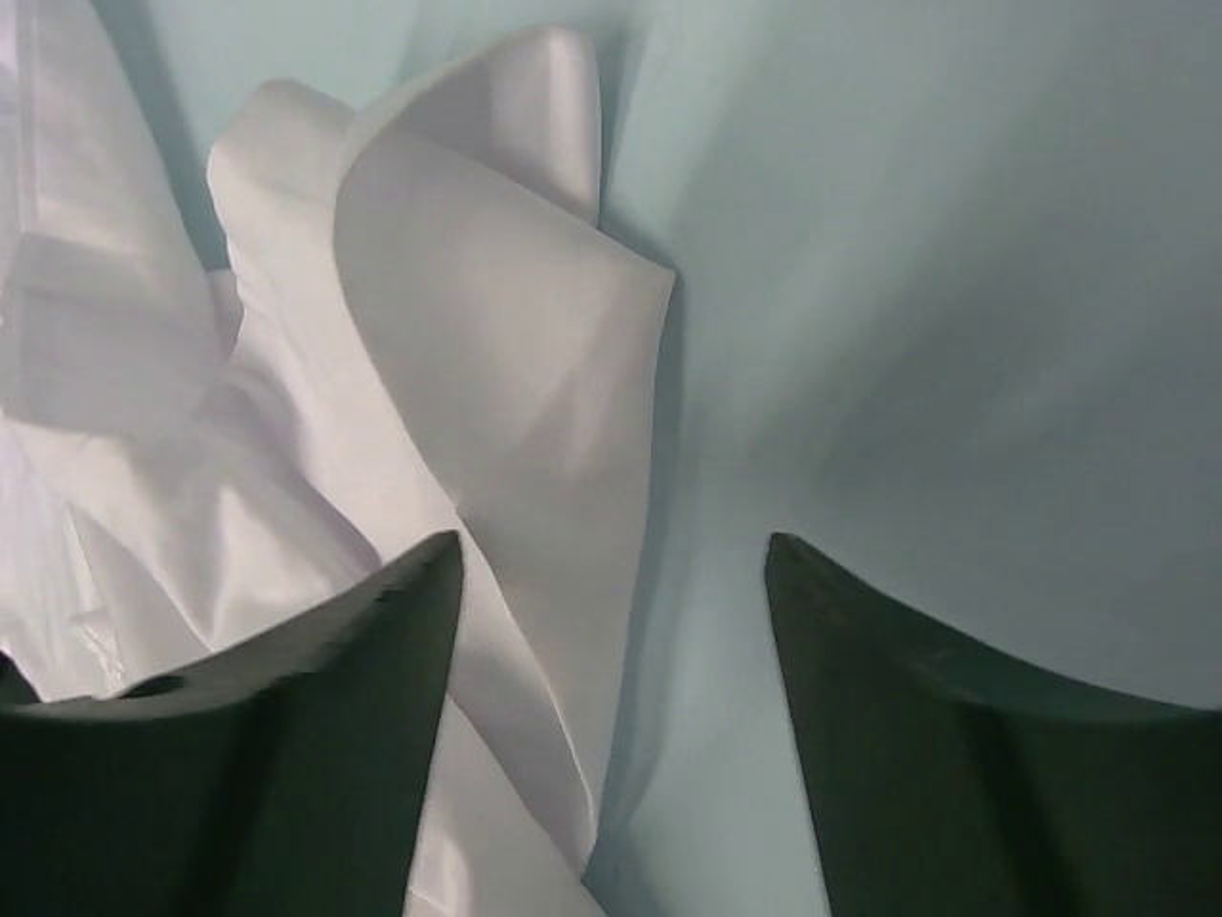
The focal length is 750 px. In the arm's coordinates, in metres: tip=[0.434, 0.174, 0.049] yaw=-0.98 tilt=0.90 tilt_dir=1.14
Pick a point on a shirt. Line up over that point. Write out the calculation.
Shirt: at (497, 344)
Spot straight below the gripper: (691, 516)
Offset right in the picture ≈ -0.027 m
Offset up in the picture ≈ 0.040 m
Picture right, in the arm's axes = (cos(yaw), sin(yaw)) = (cos(-0.98), sin(-0.98)) = (0.557, -0.830)
Picture up, in the arm's axes = (-sin(yaw), cos(yaw)) = (0.830, 0.557)
Move = offset right · picture right + offset up · picture up = -0.027 · (0.557, -0.830) + 0.040 · (0.830, 0.557) = (0.018, 0.045) m
Goal = tip + move = (0.434, 0.174) + (0.018, 0.045) = (0.452, 0.219) m
Length of the move = √(0.018² + 0.045²) = 0.048 m
Lined up before moving (within 0.02 m)? 0.048 ≥ 0.02, so no
